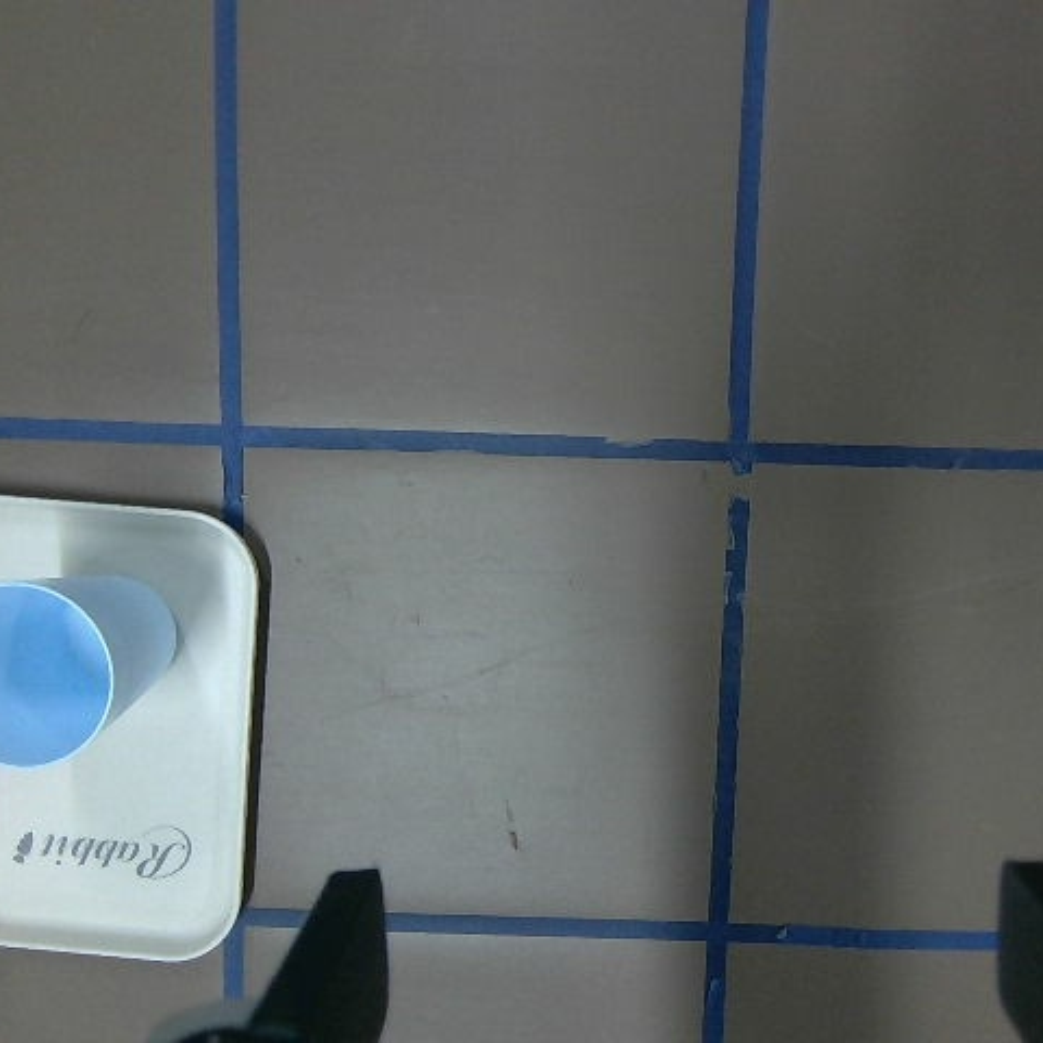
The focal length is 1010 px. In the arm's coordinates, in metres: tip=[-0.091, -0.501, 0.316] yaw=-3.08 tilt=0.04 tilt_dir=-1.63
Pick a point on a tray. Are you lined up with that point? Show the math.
Tray: at (107, 852)
Going straight down, the gripper lands at: (636, 597)
Gap right in the picture: about -0.263 m
Gap up in the picture: about -0.123 m
Picture right, in the arm's axes = (cos(yaw), sin(yaw)) = (cos(-3.08), sin(-3.08)) = (-0.998, -0.062)
Picture up, in the arm's axes = (-sin(yaw), cos(yaw)) = (0.062, -0.998)
Move = gap right * picture right + gap up * picture up = -0.263 * (-0.998, -0.062) + (-0.123) * (0.062, -0.998) = (0.255, 0.139) m
Target = tip + move = (-0.091, -0.501) + (0.255, 0.139) = (0.164, -0.362) m
Length of the move = sqrt(0.255^2 + 0.139^2) = 0.290 m
Lined up (within 0.02 m)? 0.290 >= 0.02, so no
